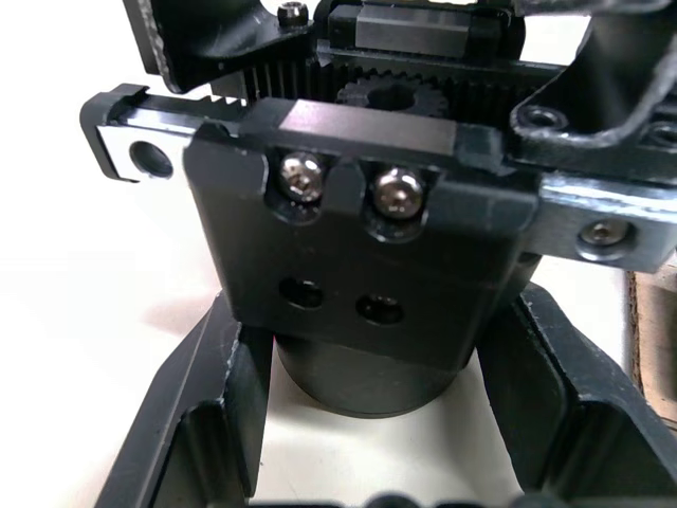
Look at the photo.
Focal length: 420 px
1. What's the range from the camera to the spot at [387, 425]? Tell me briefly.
Depth: 8.8 cm.
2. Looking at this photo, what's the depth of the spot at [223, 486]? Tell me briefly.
I'd say 6.3 cm.
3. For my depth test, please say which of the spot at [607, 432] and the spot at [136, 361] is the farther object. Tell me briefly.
Looks like the spot at [136, 361].
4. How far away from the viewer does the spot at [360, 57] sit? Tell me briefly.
It's about 6.5 cm away.
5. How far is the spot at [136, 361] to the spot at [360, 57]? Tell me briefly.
They're about 8.1 cm apart.
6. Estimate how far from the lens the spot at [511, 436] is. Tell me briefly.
Close to 7.0 cm.
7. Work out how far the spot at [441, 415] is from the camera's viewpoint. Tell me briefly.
Maybe 9.0 cm.
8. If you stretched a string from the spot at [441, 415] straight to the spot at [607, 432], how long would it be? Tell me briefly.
About 3.8 cm apart.
